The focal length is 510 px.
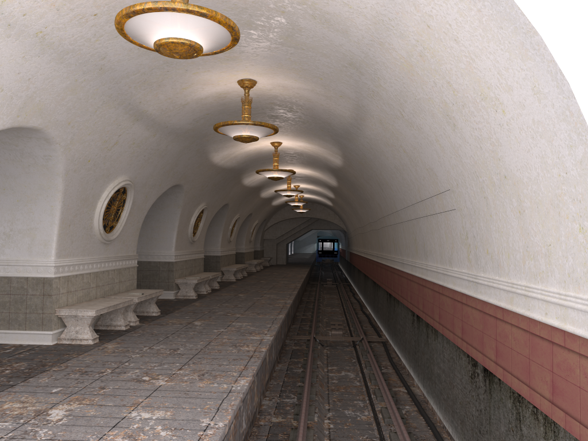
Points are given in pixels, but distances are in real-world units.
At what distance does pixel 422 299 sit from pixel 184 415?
506 centimetres

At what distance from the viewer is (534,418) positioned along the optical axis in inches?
165

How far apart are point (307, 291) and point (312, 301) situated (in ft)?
14.9

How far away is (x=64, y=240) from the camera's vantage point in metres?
7.69

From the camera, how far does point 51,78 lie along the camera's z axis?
5593mm

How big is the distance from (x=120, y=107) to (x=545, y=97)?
5.74 metres

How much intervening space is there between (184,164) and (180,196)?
1774mm

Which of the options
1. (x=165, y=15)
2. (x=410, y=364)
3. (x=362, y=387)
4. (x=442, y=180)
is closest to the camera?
(x=165, y=15)

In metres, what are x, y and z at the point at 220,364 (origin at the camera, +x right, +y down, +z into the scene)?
(-0.91, 1.80, 6.33)

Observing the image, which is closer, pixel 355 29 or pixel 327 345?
pixel 355 29

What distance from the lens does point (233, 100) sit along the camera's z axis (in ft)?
29.0

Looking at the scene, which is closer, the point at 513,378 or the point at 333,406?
the point at 513,378

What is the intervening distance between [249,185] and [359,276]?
8899mm

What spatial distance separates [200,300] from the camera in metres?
13.2

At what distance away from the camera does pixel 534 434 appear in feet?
13.8

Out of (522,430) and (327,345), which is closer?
(522,430)

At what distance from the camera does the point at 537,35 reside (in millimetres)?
2892

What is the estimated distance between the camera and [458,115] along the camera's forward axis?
4640 mm

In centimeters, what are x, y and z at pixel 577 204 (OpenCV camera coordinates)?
(177, -10, 317)

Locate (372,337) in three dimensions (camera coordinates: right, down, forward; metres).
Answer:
(2.06, 3.06, 13.28)

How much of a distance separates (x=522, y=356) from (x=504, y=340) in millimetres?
433

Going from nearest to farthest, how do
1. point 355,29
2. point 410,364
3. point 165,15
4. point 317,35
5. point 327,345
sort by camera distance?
point 165,15, point 355,29, point 317,35, point 410,364, point 327,345

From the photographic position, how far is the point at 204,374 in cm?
589
